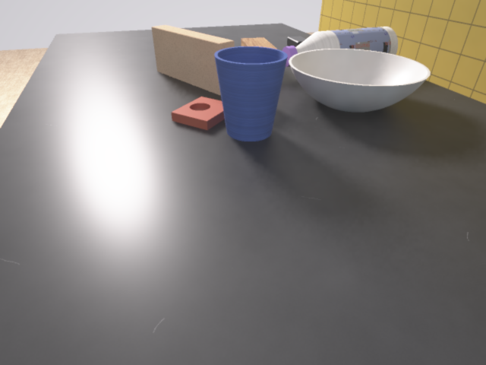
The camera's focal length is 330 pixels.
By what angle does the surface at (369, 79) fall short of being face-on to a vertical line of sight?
Roughly 42°
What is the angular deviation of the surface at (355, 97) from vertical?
Roughly 35°
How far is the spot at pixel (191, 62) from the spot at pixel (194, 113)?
Roughly 13.8 cm
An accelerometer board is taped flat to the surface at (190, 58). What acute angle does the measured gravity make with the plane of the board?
Roughly 0°
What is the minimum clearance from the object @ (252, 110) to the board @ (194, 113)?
Roughly 1.5 cm
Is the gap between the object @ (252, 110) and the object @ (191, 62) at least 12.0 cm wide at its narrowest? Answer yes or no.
No
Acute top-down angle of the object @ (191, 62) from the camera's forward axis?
Roughly 45°
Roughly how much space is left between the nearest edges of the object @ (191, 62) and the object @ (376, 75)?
Roughly 7.5 cm
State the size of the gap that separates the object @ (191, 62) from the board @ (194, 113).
Roughly 4.0 cm
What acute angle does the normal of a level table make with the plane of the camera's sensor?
Roughly 34°
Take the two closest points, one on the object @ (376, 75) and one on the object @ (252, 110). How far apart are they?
Roughly 5.2 cm
